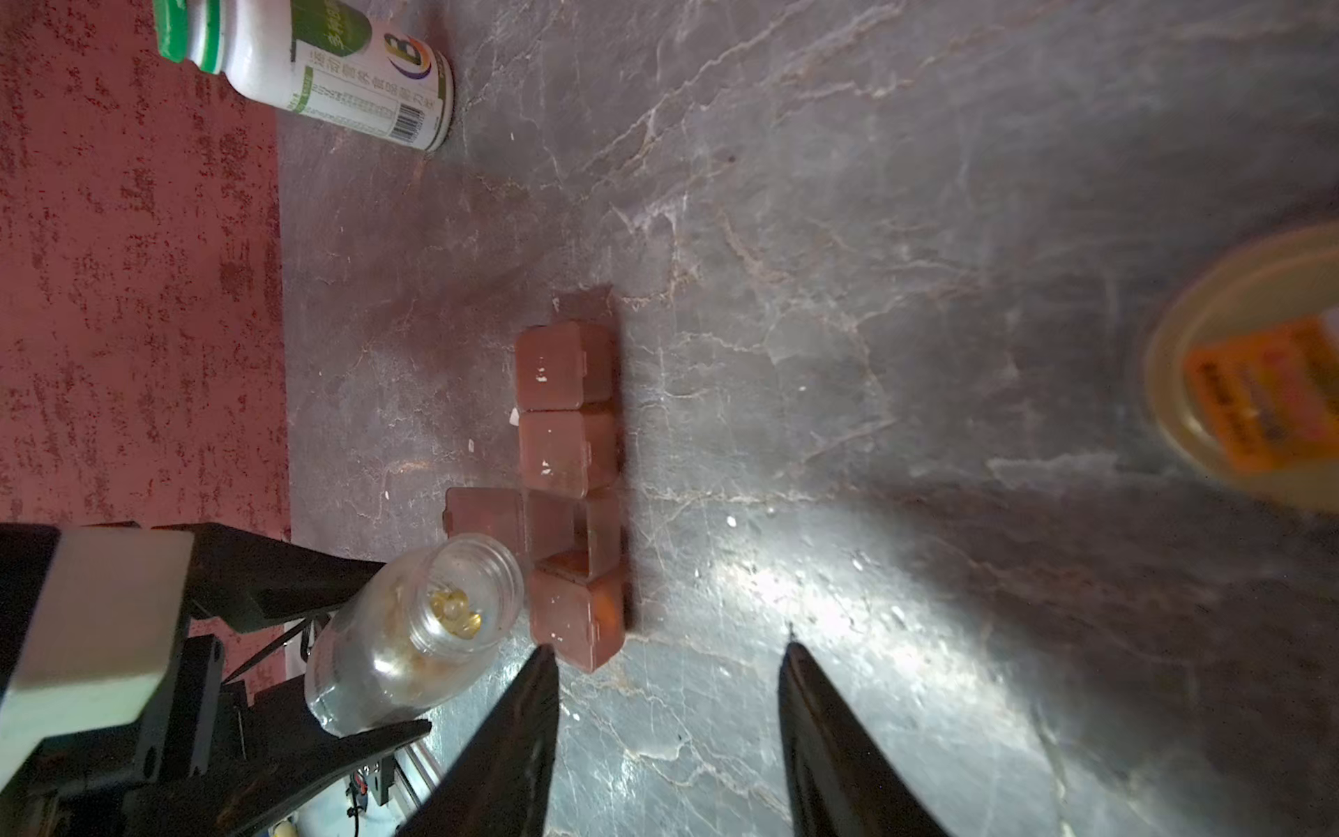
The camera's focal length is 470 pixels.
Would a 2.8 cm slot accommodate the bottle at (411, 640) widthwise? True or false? false
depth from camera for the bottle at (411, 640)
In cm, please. 15.0
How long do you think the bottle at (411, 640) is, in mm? 88
